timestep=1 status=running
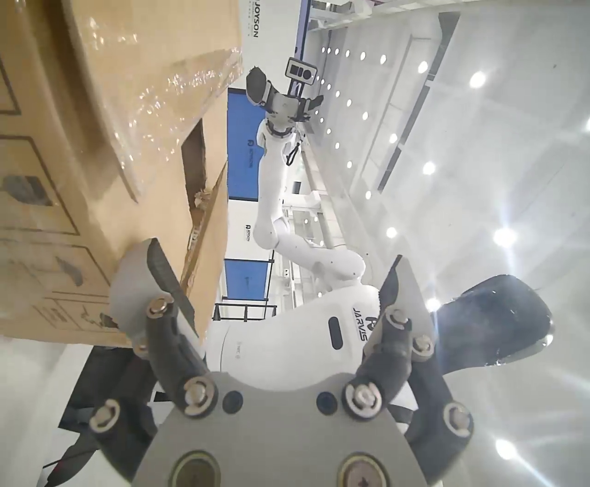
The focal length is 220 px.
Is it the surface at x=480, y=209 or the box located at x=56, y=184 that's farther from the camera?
surface at x=480, y=209
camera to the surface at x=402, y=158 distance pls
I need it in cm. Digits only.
510
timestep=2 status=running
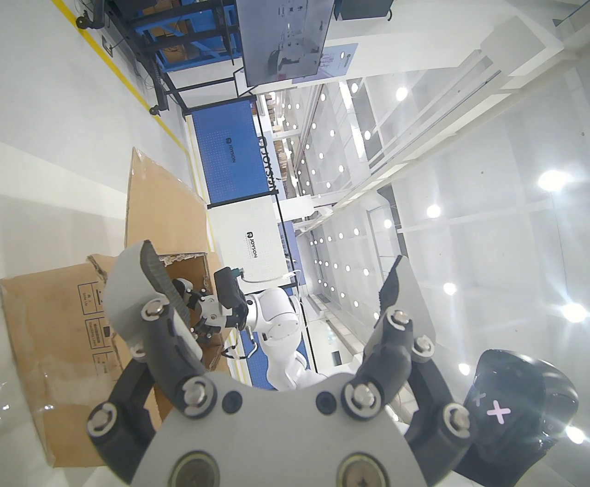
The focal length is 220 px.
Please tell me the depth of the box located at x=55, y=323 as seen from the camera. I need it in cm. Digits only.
23
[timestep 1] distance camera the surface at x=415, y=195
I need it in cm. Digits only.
489
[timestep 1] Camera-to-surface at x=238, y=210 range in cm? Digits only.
367
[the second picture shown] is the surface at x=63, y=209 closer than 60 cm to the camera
Yes.
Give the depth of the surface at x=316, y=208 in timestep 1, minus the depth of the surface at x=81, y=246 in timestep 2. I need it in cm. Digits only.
704
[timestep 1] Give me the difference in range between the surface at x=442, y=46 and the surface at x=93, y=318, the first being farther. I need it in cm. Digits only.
370
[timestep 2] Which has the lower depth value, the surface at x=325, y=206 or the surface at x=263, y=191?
surface at x=263, y=191
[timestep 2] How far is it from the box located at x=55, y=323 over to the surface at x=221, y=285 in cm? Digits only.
21
